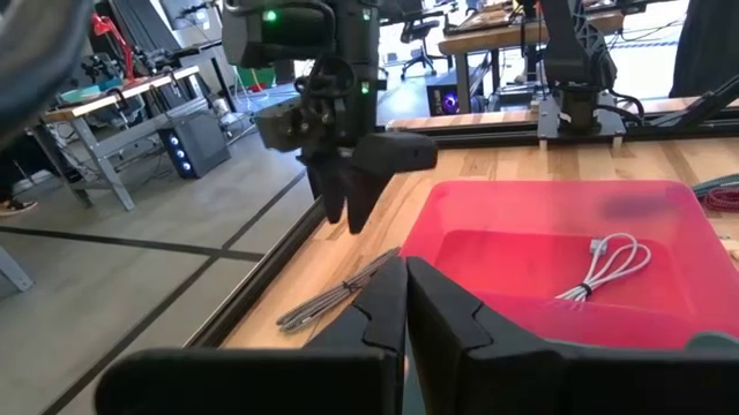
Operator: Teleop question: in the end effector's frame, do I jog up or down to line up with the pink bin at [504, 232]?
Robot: down
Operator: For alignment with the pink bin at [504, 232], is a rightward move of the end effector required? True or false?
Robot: true
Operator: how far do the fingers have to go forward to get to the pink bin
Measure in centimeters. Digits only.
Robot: 34
